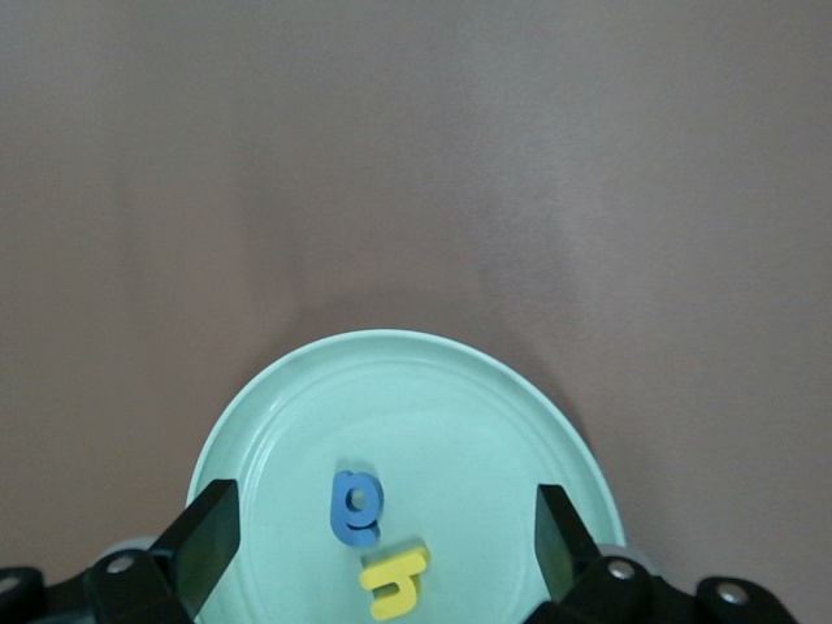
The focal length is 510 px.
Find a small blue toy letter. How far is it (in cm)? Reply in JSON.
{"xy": [354, 519], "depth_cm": 23.5}
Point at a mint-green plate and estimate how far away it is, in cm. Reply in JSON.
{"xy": [411, 408], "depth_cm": 23.9}
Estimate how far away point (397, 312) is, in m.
0.250
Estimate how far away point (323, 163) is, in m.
0.264
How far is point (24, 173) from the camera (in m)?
0.312
